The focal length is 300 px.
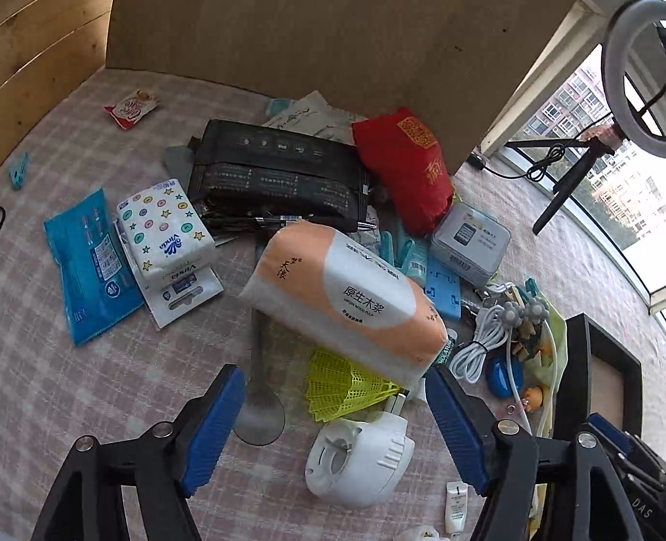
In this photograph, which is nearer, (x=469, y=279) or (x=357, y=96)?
(x=469, y=279)

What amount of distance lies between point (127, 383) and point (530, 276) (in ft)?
1.460

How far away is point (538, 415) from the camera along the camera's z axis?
247 millimetres

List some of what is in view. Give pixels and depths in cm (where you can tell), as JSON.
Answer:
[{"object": "red bag", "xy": [404, 167], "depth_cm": 24.0}, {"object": "orange-and-white tissue pack", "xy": [341, 298], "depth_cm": 14.6}, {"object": "tripod", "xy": [661, 75]}, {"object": "yellow shuttlecock", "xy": [345, 386], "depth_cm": 15.9}, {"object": "cardboard board", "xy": [341, 31], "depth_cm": 24.6}]

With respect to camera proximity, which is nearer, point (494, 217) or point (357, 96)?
point (357, 96)

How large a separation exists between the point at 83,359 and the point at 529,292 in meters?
0.429

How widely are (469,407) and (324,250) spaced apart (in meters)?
0.097

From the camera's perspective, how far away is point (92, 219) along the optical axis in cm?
18.7

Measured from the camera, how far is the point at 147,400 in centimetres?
15.7

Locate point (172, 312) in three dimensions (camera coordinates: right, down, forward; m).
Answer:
(-0.111, 0.027, 0.183)

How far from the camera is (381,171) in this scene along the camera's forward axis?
24.6 cm

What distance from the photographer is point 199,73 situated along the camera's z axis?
296mm

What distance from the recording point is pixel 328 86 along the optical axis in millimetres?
300

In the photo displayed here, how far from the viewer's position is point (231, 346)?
0.632 ft

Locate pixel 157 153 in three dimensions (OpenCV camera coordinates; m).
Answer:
(-0.171, -0.116, 0.239)

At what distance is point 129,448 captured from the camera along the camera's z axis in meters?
0.058

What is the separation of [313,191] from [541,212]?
425 mm

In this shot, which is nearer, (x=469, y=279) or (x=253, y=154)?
(x=253, y=154)
